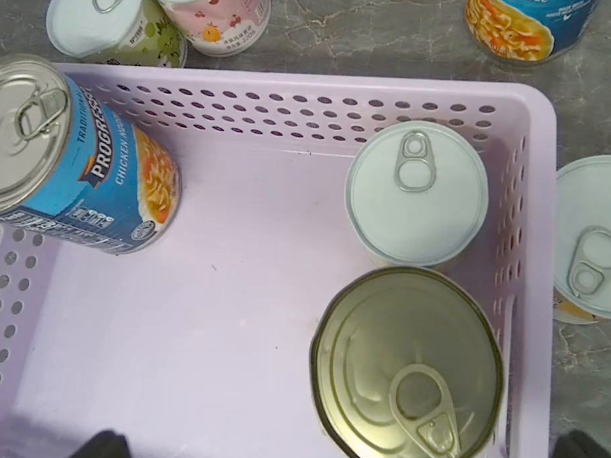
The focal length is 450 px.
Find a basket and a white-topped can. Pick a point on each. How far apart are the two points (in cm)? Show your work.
Basket: at (157, 345), depth: about 30.3 cm
White-topped can: at (419, 176), depth: about 23.6 cm
Offset in the image plane: about 19.4 cm
Depth offset = 30.3 - 23.6 = 6.7 cm
Distance = sqrt(offset in the image plane^2 + depth offset^2) = sqrt(19.4^2 + 6.7^2) = 20.5 cm
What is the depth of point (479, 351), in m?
0.171
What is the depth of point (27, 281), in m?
0.306
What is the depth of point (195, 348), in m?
0.298
